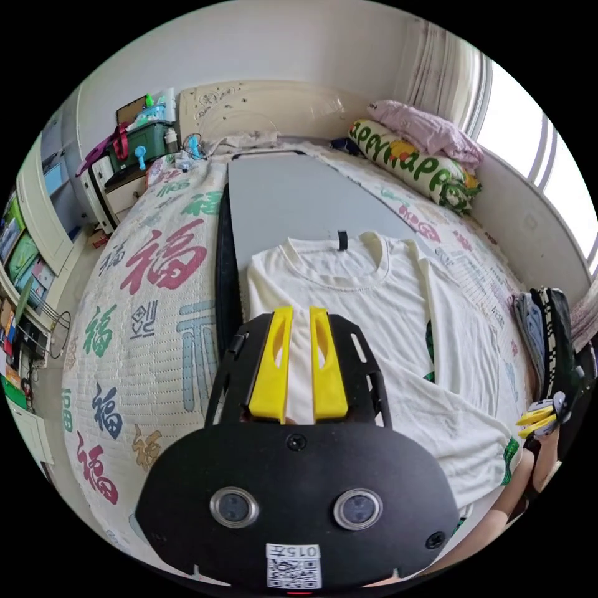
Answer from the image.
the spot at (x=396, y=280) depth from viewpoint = 44.5 cm
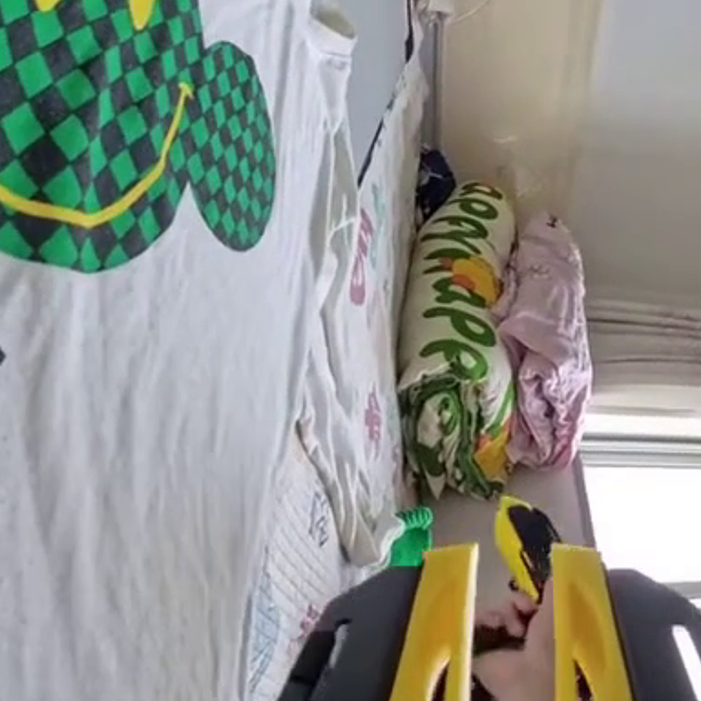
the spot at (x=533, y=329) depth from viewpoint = 203.7 cm
